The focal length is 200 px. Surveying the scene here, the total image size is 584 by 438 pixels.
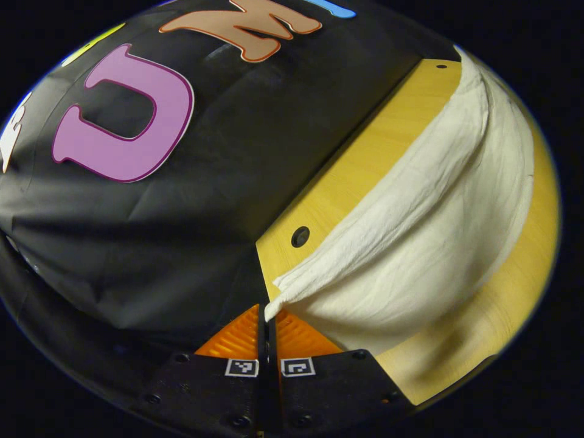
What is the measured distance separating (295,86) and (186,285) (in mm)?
607

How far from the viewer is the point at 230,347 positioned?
0.234 feet

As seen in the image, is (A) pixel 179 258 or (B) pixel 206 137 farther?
(A) pixel 179 258

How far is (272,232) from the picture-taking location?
517 millimetres

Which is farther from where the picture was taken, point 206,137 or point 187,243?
point 187,243

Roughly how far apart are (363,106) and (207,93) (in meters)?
0.389

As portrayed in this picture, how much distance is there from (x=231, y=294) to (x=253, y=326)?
48.1cm

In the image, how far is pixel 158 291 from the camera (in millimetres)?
388

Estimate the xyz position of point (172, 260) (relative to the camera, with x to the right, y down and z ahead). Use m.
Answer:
(-0.286, 0.115, 0.397)

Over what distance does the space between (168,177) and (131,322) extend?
476mm

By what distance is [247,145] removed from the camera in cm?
36.2

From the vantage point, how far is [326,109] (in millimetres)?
385

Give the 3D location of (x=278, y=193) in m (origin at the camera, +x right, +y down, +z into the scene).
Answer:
(-0.032, -0.071, 0.467)

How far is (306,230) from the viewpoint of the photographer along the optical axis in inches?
17.17

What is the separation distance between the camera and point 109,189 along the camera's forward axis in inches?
9.93

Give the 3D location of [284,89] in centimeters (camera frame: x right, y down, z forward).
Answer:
(-0.6, -30.5, 31.9)

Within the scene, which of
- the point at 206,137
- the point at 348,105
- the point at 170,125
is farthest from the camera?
the point at 348,105

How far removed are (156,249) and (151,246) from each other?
0.015 metres

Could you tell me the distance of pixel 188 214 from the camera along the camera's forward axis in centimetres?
37.6

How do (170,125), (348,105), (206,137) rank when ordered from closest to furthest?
(170,125)
(206,137)
(348,105)

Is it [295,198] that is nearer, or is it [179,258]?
[179,258]

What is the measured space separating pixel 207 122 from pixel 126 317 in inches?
23.79

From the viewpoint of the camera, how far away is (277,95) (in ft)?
1.059
